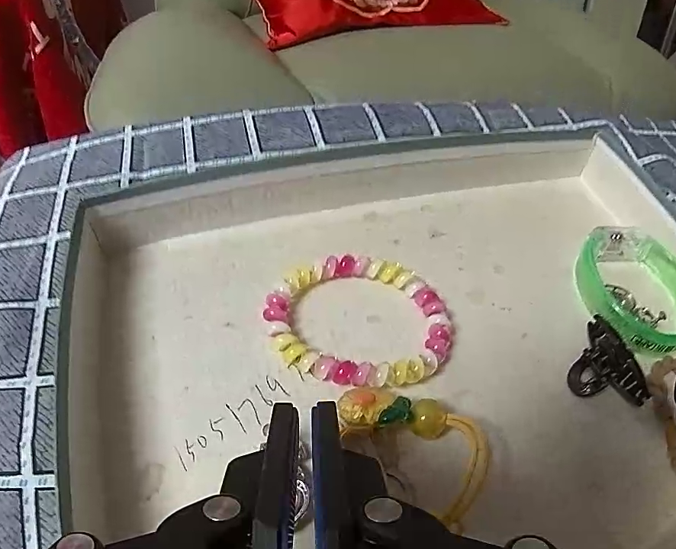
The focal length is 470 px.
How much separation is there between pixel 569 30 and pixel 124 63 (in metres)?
0.75

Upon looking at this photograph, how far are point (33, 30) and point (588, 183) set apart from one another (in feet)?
2.16

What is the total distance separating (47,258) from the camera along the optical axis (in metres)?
0.20

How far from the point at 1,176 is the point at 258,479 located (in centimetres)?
28.5

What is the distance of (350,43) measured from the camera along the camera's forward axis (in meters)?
0.62

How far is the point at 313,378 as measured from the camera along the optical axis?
0.17 m

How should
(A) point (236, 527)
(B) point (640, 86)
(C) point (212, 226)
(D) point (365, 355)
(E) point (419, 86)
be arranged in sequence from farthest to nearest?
(B) point (640, 86) > (E) point (419, 86) > (C) point (212, 226) > (D) point (365, 355) > (A) point (236, 527)

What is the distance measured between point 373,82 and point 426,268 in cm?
41.3

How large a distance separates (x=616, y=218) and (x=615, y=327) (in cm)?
9.7

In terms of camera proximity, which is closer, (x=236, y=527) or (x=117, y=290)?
(x=236, y=527)

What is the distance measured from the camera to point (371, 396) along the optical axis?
15.6 centimetres

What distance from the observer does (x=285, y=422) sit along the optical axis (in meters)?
0.11

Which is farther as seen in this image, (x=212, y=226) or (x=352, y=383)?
(x=212, y=226)

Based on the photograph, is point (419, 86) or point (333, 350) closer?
point (333, 350)

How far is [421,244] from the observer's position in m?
0.22

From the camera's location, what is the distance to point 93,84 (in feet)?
1.58

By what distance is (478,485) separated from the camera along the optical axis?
14.3 cm

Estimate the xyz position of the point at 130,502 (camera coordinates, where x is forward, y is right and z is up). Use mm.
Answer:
(132, -68, -76)

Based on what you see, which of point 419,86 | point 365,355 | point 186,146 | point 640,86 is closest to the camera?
point 365,355

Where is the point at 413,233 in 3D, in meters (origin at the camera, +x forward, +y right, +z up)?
(0.223, 0.036, 0.020)

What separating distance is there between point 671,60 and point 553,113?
1932 millimetres

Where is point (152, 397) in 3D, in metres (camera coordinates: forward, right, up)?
(0.159, -0.068, -0.045)

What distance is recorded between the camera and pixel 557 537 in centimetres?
13.1
